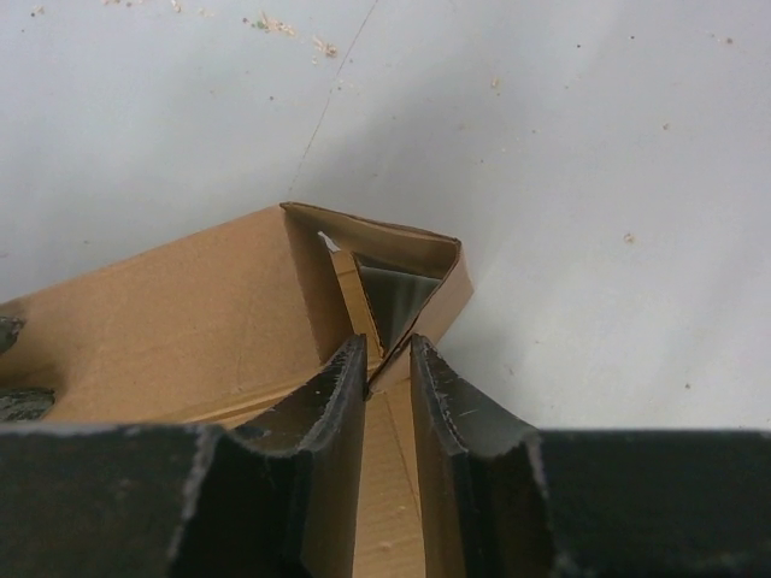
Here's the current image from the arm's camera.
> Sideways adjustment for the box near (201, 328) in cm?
left 5.4 centimeters
